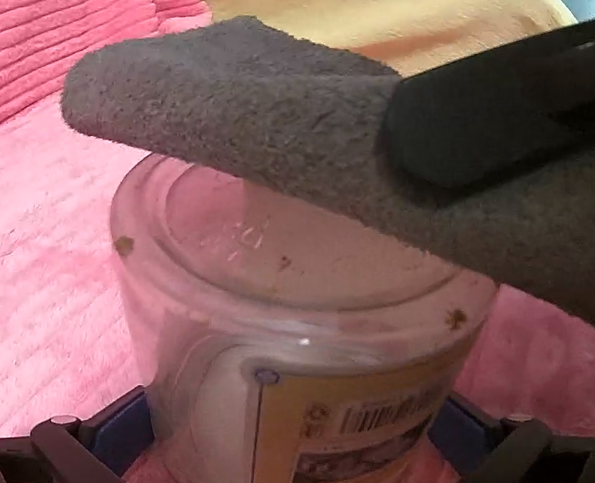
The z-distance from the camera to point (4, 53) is 348 millimetres.
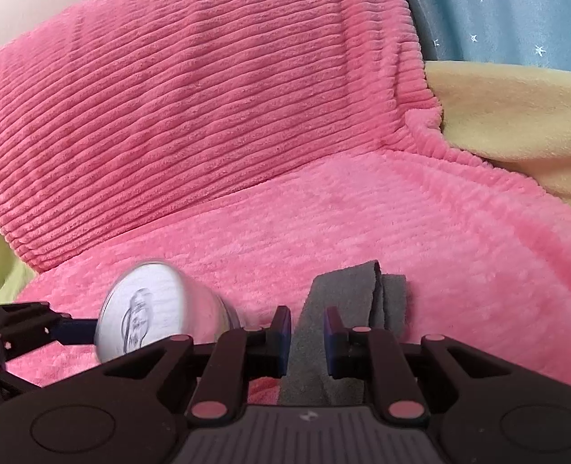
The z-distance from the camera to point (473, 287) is 234 millimetres.
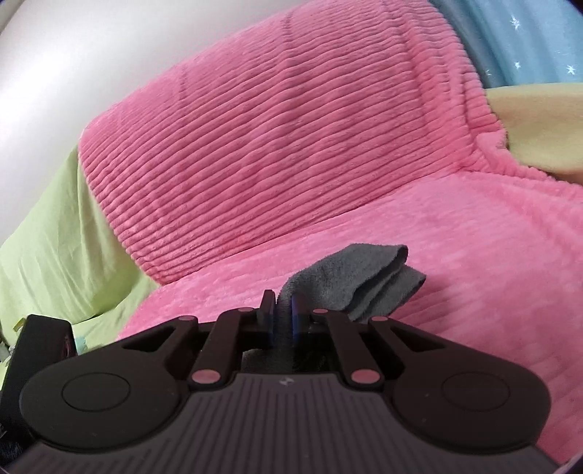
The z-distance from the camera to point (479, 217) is 287 millimetres.
